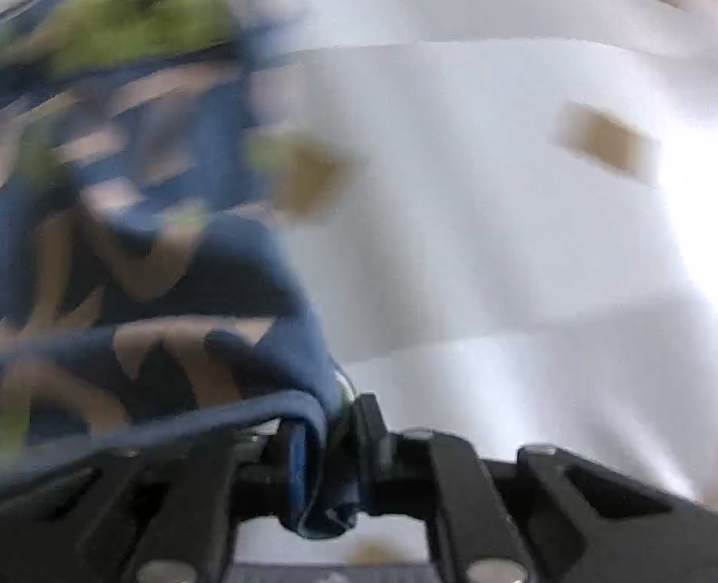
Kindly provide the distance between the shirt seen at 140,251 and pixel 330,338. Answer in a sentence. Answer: Pixel 330,338 lies at a distance from the shirt seen at 140,251 of about 81 millimeters.
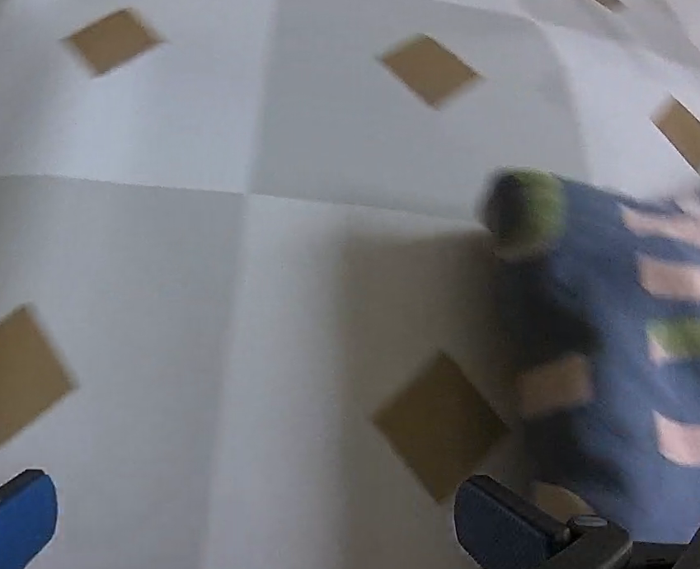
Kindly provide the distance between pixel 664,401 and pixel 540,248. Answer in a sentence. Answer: Pixel 540,248 lies at a distance from pixel 664,401 of about 75 millimeters.
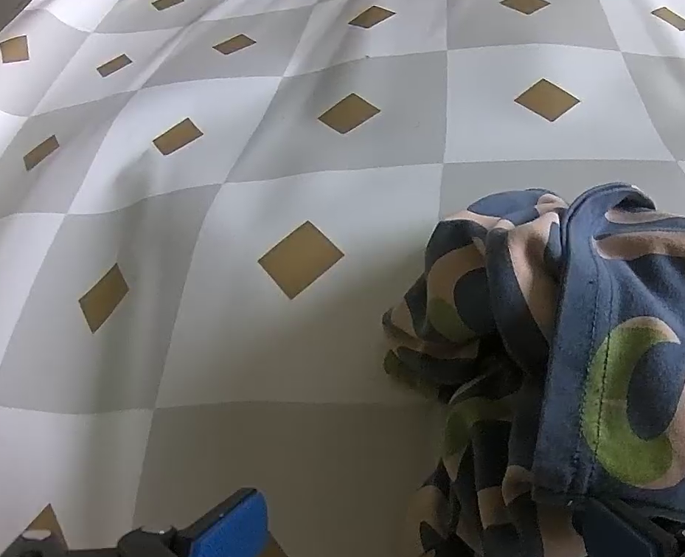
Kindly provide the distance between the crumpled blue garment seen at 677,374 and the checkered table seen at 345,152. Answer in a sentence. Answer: The checkered table seen at 345,152 lies at a distance from the crumpled blue garment seen at 677,374 of about 332 millimeters.
